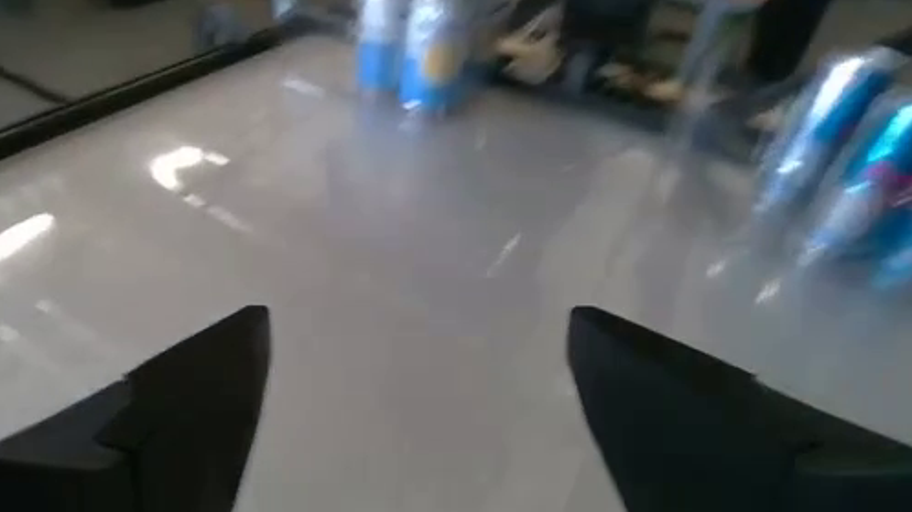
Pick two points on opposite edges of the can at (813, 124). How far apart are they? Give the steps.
Actual size ≈ 5.5 cm
Endpoints: (790, 108), (843, 145)
Size in the image = sqrt((843 - 790)^2 + (145 - 108)^2) = 65 px
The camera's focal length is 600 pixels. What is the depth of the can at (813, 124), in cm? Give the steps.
Distance from the camera = focal length * actual size / size in the image = 600 * 5.5 / 65 = 50.8 cm
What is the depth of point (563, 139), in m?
0.631
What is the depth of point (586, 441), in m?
0.336
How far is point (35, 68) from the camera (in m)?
2.519
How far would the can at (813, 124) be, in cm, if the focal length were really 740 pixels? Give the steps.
Distance from the camera = focal length * actual size / size in the image = 740 * 5.5 / 65 = 62.6 cm
